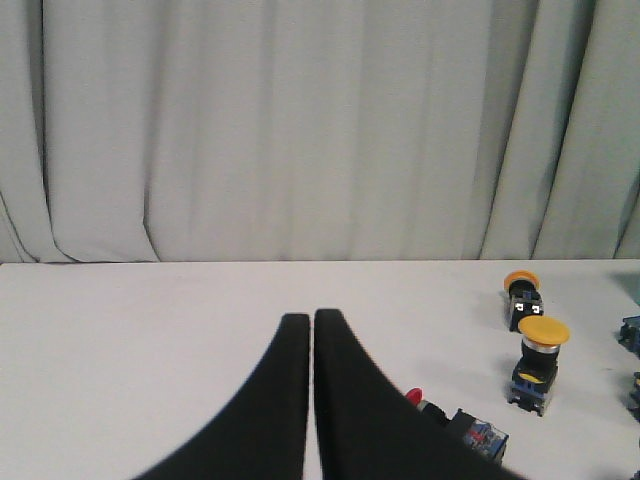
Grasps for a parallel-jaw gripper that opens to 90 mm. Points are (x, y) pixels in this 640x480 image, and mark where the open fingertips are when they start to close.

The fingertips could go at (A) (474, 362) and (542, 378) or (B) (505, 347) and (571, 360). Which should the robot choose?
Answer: B

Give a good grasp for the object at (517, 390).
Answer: [[501, 347], [576, 370]]

